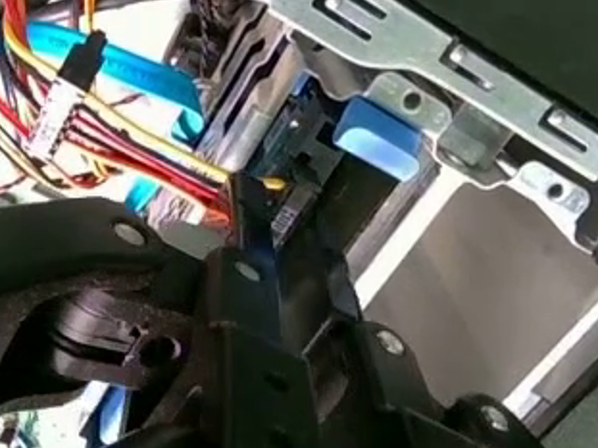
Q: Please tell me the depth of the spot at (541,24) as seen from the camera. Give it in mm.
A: about 130 mm
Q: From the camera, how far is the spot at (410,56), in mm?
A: about 134 mm
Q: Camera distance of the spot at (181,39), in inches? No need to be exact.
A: about 10 in
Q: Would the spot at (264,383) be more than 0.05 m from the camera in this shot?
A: yes
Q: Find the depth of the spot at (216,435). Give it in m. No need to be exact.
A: about 0.08 m
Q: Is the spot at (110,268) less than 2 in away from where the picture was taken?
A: no
